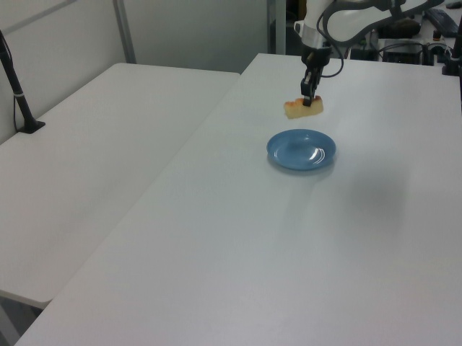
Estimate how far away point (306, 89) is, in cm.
116.7
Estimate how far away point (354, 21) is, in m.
0.930
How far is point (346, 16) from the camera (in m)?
0.932
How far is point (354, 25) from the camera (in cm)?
93.5
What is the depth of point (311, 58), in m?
1.127
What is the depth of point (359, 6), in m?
0.919
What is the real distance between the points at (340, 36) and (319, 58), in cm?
16.6
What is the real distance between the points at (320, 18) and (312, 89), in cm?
20.3
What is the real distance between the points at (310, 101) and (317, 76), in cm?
8.5
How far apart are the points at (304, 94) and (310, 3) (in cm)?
24.0
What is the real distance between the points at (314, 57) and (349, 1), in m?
0.197
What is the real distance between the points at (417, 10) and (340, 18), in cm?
15.2
